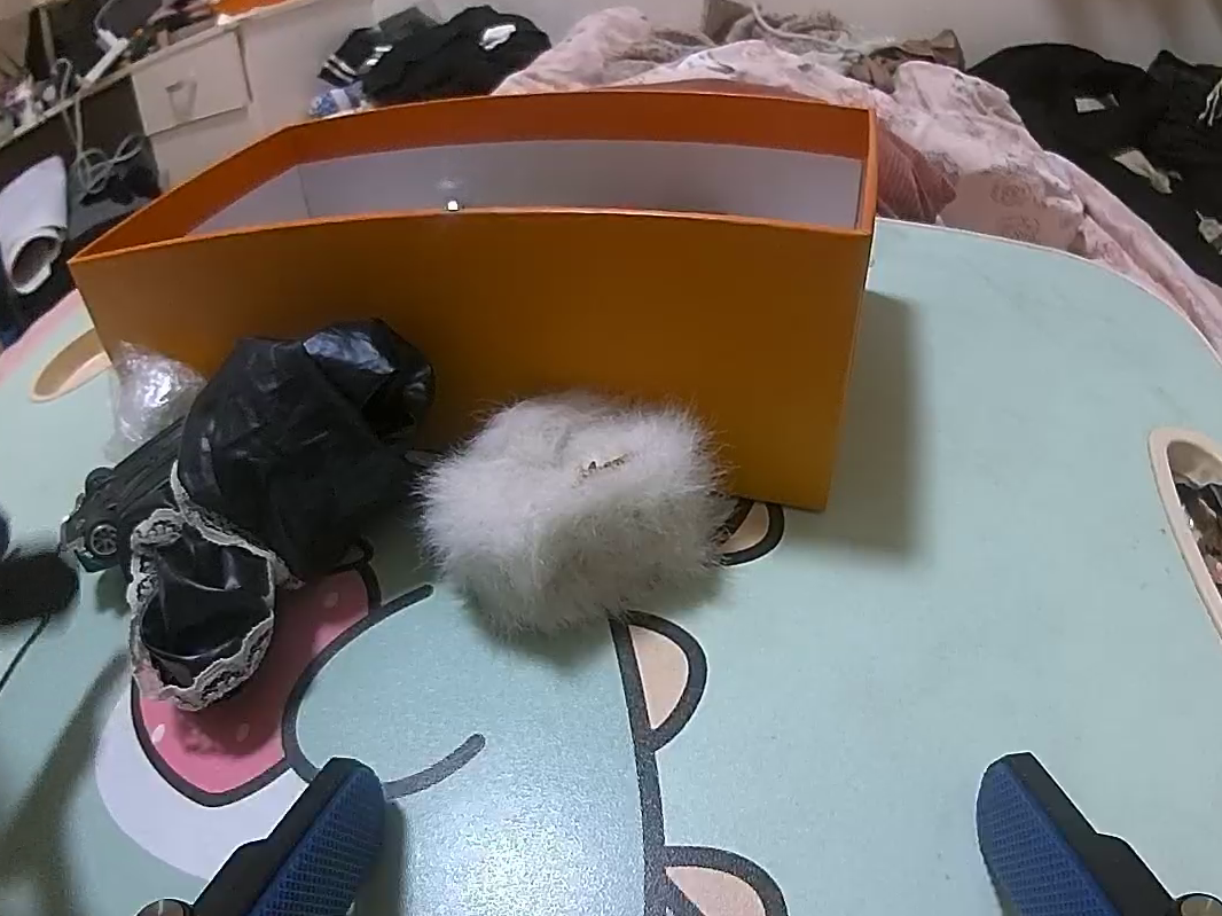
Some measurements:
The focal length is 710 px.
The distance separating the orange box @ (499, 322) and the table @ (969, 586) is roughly 11.0 centimeters.
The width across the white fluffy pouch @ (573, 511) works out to 5.7 centimeters.
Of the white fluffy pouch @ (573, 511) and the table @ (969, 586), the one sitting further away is the table.
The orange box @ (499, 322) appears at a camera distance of 13.2 centimeters.
